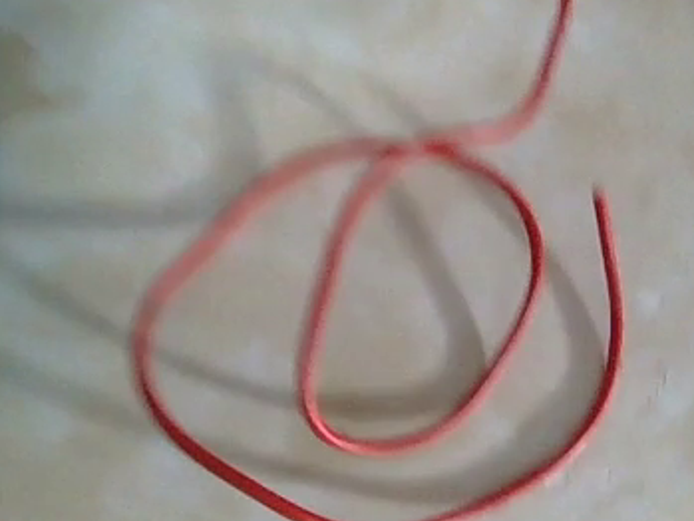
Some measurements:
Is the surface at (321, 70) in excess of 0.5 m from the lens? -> no
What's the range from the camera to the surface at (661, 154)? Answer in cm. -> 21.7 cm
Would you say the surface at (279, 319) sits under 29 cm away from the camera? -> yes
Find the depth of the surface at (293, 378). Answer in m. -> 0.187 m
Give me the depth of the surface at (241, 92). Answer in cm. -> 20.1 cm
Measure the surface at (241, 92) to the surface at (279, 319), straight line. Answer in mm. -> 58 mm
